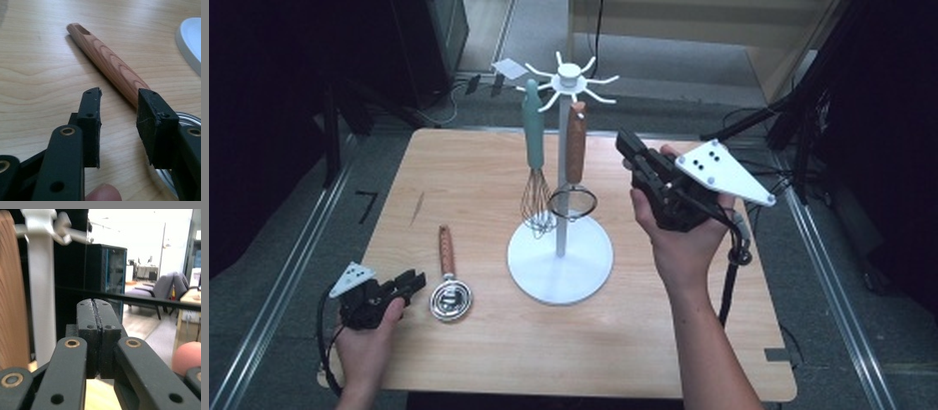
Estimate the distance between the camera and point (126, 232). Measure in feet. Round it. Answer: 16 feet
Tell me if point (122, 267) is beyond 5.1 feet from the camera. Answer: yep
Camera distance of point (120, 309) in feet? Round it. Answer: 7 feet
Which one is more in the foreground, point (163, 294) or point (187, 221)? Answer: point (163, 294)
Work out how far point (133, 232) is from the camera's viewpoint. Measure in feet. Round it. Answer: 15 feet
Is point (95, 345) out past 0.4 feet from the camera? Answer: nope
